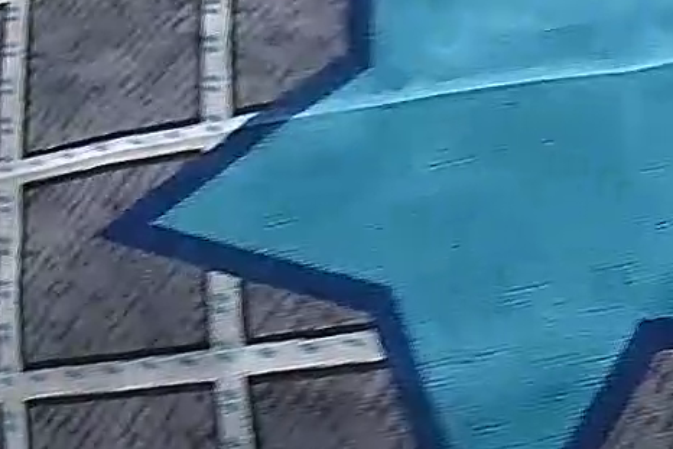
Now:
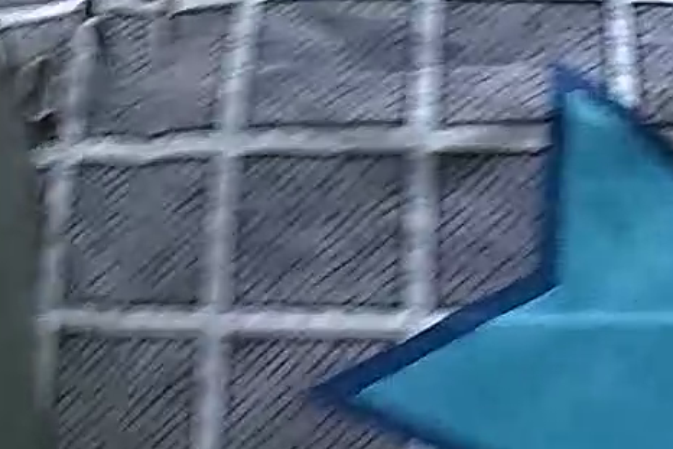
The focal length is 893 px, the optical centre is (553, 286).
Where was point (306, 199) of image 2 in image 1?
[98, 25]
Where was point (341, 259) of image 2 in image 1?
[135, 80]
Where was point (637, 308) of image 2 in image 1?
[468, 75]
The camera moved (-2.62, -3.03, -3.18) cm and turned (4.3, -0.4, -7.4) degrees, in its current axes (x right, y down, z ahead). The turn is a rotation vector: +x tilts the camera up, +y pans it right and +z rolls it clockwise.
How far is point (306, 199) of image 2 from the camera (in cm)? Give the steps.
Same point in image 1: (98, 25)
Lens distortion: too large to triangulate
Depth by eye ~ 18.4 cm
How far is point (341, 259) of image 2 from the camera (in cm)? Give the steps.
Same point in image 1: (135, 80)
Lens distortion: too large to triangulate
Depth by eye ~ 18.2 cm
